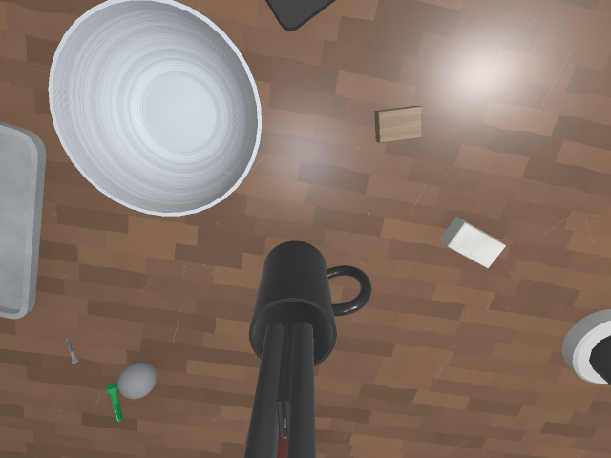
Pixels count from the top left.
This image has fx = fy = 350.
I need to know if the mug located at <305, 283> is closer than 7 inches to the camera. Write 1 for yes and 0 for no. 0
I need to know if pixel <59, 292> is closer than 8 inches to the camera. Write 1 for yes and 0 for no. 0
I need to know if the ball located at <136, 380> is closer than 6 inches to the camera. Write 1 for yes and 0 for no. 0
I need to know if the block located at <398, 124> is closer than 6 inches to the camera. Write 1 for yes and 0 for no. 0
